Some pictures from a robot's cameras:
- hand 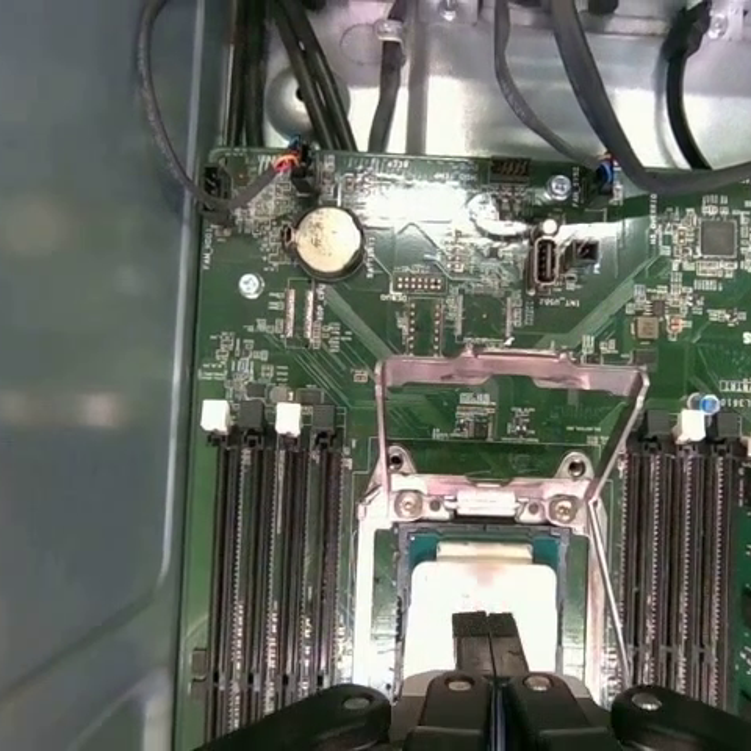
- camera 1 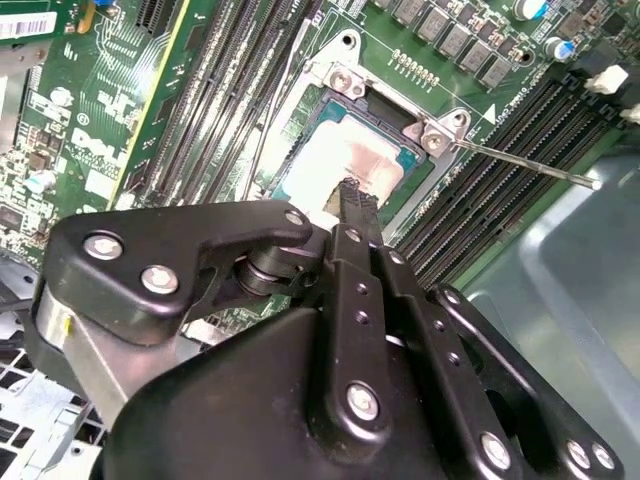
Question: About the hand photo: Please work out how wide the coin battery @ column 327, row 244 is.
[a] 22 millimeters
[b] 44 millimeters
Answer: [a]

